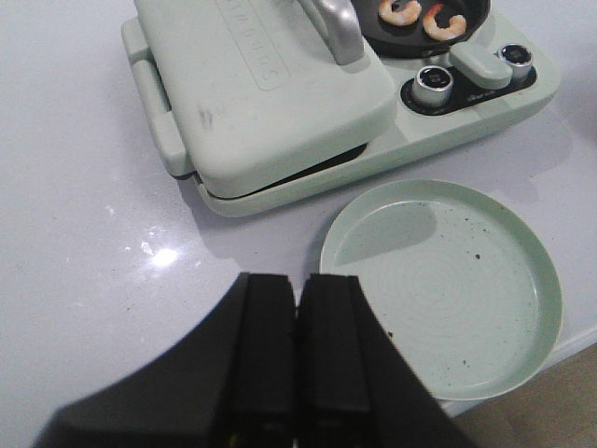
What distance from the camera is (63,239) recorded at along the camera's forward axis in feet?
1.31

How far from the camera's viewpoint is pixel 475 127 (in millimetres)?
407

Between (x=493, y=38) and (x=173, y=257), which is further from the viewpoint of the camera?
(x=493, y=38)

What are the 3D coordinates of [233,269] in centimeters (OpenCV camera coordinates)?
(-5.5, 5.4, 38.6)

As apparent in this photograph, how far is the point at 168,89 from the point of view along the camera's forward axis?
0.38 metres

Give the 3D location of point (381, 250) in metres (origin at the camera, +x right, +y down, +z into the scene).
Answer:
(0.070, 0.039, 0.390)

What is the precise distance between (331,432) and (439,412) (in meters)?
0.02

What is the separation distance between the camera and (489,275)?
14.91 inches

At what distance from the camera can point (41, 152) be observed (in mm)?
455

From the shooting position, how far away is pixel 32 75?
1.692 ft

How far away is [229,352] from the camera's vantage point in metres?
0.08

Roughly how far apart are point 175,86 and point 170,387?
33.3 cm

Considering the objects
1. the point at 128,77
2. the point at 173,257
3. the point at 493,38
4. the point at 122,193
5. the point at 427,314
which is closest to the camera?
the point at 427,314

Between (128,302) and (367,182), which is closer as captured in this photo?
(128,302)

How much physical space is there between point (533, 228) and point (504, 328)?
102 mm

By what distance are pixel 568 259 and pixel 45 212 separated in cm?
45.6

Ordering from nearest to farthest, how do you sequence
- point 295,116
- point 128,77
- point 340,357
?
point 340,357 → point 295,116 → point 128,77

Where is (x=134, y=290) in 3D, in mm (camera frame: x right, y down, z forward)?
(-133, 70, 375)

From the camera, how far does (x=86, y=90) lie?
50.3 centimetres

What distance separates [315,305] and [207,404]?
0.121ft

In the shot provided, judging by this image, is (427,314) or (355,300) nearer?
(355,300)

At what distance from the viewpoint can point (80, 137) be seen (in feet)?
1.53

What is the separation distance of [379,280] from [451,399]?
0.327 feet
